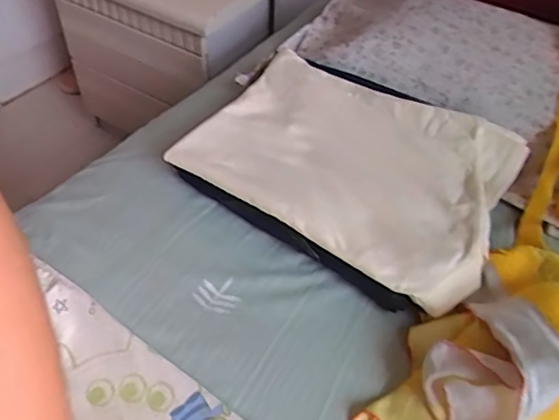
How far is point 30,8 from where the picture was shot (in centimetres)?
143.2

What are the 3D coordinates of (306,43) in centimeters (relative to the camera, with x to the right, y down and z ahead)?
(4.0, -24.4, 79.5)

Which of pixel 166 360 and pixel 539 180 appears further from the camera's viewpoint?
pixel 539 180

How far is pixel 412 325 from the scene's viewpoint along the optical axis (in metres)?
0.516

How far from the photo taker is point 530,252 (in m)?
0.527

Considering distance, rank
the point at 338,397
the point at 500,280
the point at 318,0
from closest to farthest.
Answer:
the point at 338,397 < the point at 500,280 < the point at 318,0

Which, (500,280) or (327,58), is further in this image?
(327,58)

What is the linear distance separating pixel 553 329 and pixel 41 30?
1.444m

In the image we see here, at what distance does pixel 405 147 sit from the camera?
24.59 inches

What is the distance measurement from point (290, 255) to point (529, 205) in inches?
11.04

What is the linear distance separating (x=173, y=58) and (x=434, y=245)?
707 mm

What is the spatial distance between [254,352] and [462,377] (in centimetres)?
18.2

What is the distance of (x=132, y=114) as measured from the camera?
1221mm

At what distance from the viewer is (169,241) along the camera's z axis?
587 mm

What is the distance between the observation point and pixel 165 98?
114.8cm

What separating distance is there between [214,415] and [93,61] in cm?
95.1

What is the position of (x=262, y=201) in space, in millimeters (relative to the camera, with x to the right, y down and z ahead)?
(-17, -8, 552)

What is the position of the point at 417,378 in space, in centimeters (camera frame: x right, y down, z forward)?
(11.9, 14.6, 46.9)

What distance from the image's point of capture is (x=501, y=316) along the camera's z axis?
1.502ft

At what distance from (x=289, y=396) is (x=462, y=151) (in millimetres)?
329

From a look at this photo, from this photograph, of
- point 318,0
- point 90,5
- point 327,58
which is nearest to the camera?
point 327,58

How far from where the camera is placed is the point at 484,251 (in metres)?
0.541
